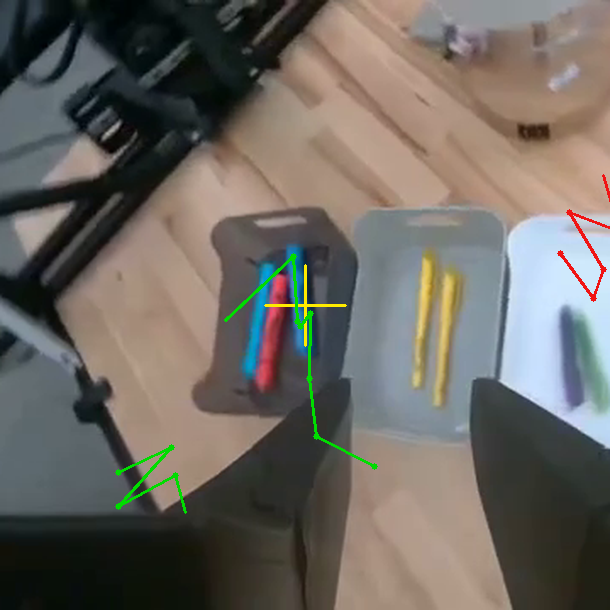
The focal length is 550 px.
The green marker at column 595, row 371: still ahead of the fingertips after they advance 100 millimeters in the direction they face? Yes
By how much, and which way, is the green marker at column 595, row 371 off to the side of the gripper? Right 184 millimeters
